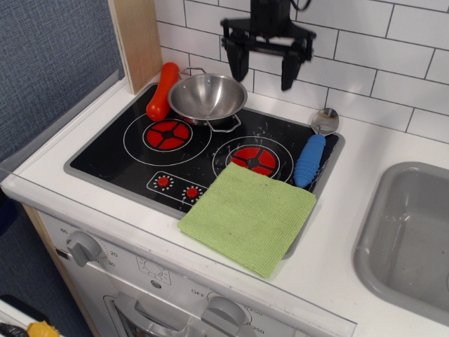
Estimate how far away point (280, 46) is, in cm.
44.8
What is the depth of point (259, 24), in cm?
42.8
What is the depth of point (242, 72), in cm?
48.7
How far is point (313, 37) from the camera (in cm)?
42.4
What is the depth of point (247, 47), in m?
0.46
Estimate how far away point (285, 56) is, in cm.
43.7
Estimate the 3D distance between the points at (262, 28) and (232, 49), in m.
0.04
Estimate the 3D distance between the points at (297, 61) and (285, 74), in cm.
2.1
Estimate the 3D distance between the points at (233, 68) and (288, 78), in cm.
6.4
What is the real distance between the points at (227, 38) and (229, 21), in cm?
1.8
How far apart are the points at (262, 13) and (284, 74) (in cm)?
6.8
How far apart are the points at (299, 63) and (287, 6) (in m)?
0.06
